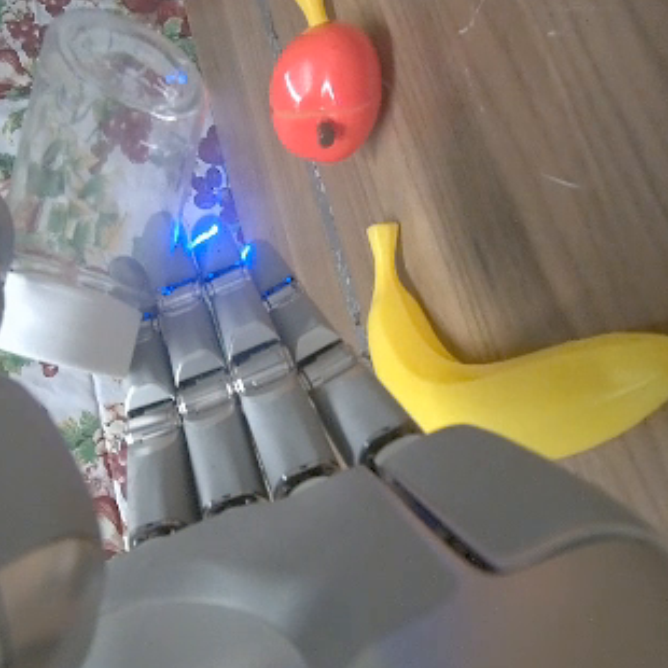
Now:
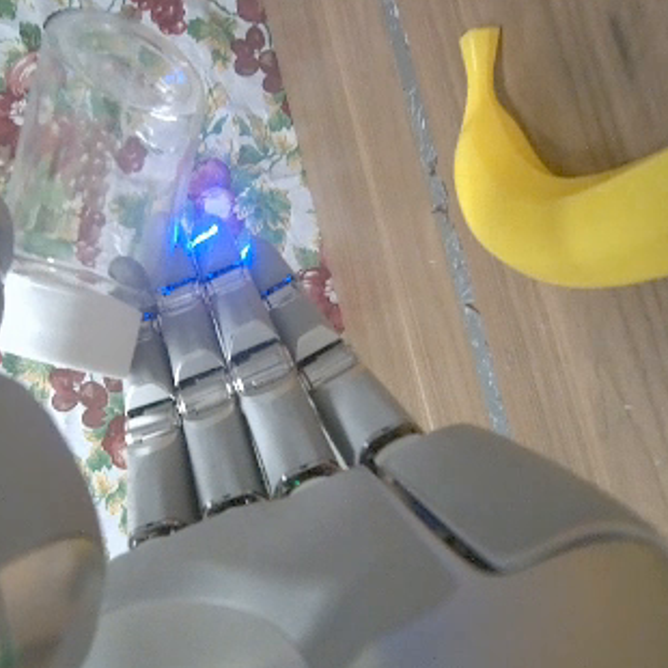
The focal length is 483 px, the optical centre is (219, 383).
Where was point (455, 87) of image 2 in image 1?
[368, 259]
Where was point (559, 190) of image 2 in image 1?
[454, 374]
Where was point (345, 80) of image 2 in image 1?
[287, 229]
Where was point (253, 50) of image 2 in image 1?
[211, 187]
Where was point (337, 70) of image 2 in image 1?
[280, 219]
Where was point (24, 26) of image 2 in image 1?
[3, 157]
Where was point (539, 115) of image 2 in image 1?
[433, 299]
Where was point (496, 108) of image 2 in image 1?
[399, 289]
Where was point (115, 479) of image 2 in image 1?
hidden
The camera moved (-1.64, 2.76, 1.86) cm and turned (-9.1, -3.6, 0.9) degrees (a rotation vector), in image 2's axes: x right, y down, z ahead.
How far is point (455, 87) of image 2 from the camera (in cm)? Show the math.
In image 1: (368, 259)
Lens distortion: small, but non-square pixels can throw off triangulation
Depth: about 25.7 cm
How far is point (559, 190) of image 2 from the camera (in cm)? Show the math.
In image 1: (454, 374)
Lens distortion: small, but non-square pixels can throw off triangulation
Depth: about 17.4 cm
